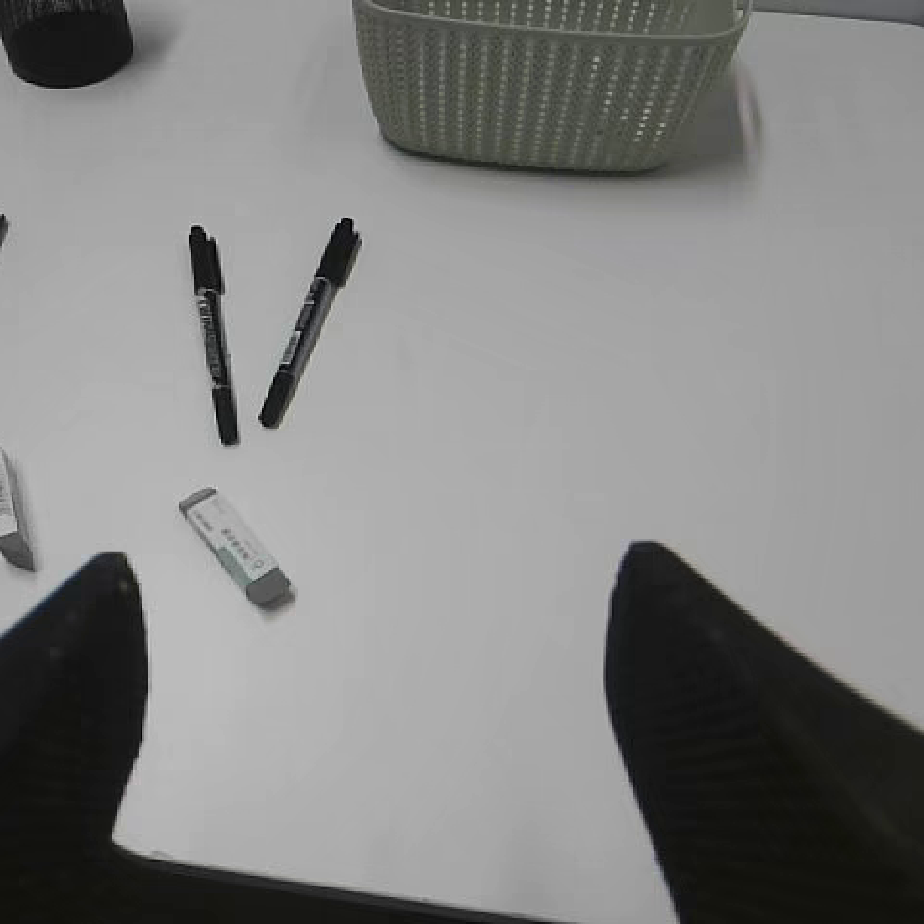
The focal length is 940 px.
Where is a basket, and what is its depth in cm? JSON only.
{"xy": [553, 85], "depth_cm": 47.1}
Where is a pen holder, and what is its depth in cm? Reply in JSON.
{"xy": [62, 43], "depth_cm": 55.9}
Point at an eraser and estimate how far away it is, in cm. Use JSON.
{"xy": [228, 538], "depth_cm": 36.8}
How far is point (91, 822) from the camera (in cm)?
10.0
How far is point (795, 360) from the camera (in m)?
0.439
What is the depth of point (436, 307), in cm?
46.0
